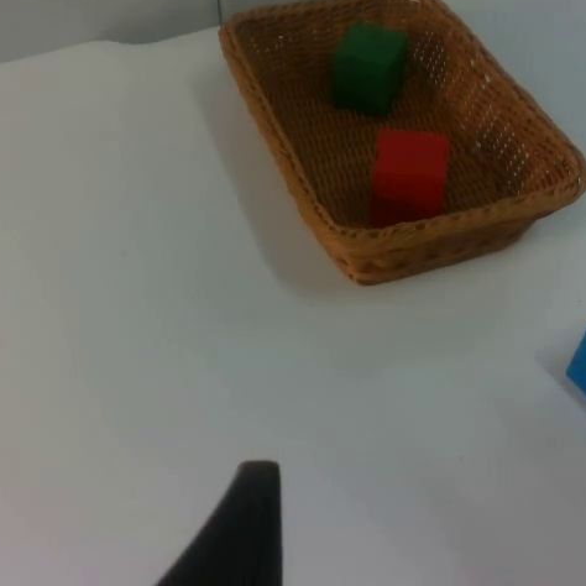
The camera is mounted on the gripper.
Measured across, the green cube @ (369, 59) comes to 2.3 inches.
Judging by eye, the basket @ (517, 171) is 22.0 inches from the camera.
For the green cube @ (369, 59) versus the red cube @ (411, 168), closer to the camera is the red cube.
Measured point to point, the green cube @ (369, 59) and the basket @ (517, 171) are 5.7 inches apart.
